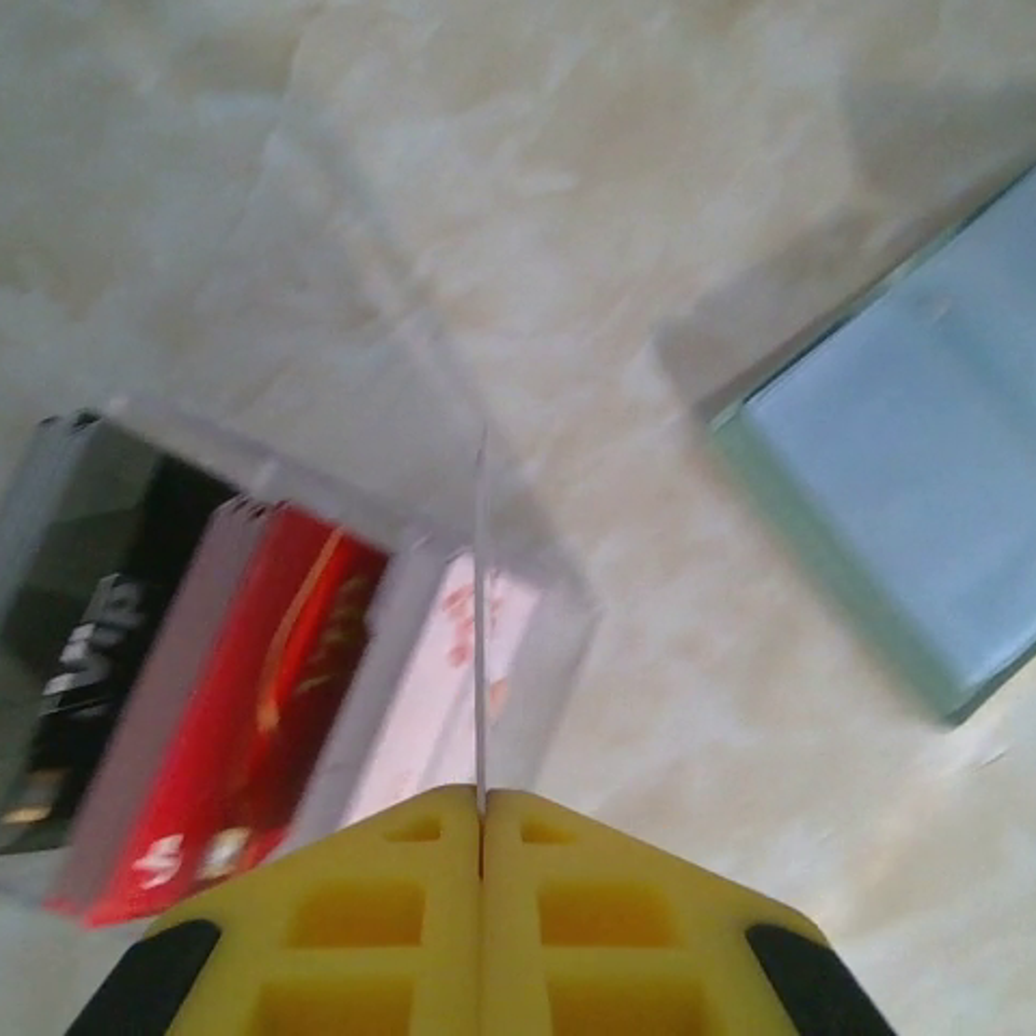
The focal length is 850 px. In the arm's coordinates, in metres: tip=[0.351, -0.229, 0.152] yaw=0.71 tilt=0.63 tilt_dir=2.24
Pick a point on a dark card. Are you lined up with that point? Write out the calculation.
Dark card: pixel (61, 626)
Spot straight below the gripper: (469, 747)
Gap right in the image ≈ -0.081 m
Gap up in the image ≈ 0.026 m
Image right, in the arm's axes = (cos(yaw), sin(yaw)) = (cos(0.71), sin(0.71)) = (0.758, 0.652)
Image up, in the arm's axes = (-sin(yaw), cos(yaw)) = (-0.652, 0.758)
Move = gap right · image right + gap up · image up = -0.081 · (0.758, 0.652) + 0.026 · (-0.652, 0.758) = (-0.078, -0.033) m
New position = tip + move = (0.351, -0.229) + (-0.078, -0.033) = (0.273, -0.262) m
Length of the move = √((-0.078)² + (-0.033)²) = 0.085 m
Lined up (within 0.02 m)? 0.085 ≥ 0.02, so no
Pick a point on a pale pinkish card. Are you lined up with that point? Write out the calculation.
Pale pinkish card: pixel (437, 713)
Spot straight below the gripper: (469, 747)
Gap right in the image ≈ -0.007 m
Gap up in the image ≈ 0.009 m
Image right, in the arm's axes = (cos(yaw), sin(yaw)) = (cos(0.71), sin(0.71)) = (0.758, 0.652)
Image up, in the arm's axes = (-sin(yaw), cos(yaw)) = (-0.652, 0.758)
Move = gap right · image right + gap up · image up = -0.007 · (0.758, 0.652) + 0.009 · (-0.652, 0.758) = (-0.011, 0.002) m
New position = tip + move = (0.351, -0.229) + (-0.011, 0.002) = (0.340, -0.227) m
Length of the move = √((-0.011)² + 0.002²) = 0.011 m
Lined up (within 0.02 m)? 0.011 < 0.02, so yes
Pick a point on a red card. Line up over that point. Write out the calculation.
Red card: pixel (244, 713)
Spot straight below the gripper: (469, 747)
Gap right in the image ≈ -0.047 m
Gap up in the image ≈ 0.009 m
Image right, in the arm's axes = (cos(yaw), sin(yaw)) = (cos(0.71), sin(0.71)) = (0.758, 0.652)
Image up, in the arm's axes = (-sin(yaw), cos(yaw)) = (-0.652, 0.758)
Move = gap right · image right + gap up · image up = -0.047 · (0.758, 0.652) + 0.009 · (-0.652, 0.758) = (-0.041, -0.024) m
New position = tip + move = (0.351, -0.229) + (-0.041, -0.024) = (0.310, -0.253) m
Length of the move = √((-0.041)² + (-0.024)²) = 0.048 m
Already lined up (within 0.02 m)? 0.048 ≥ 0.02, so no
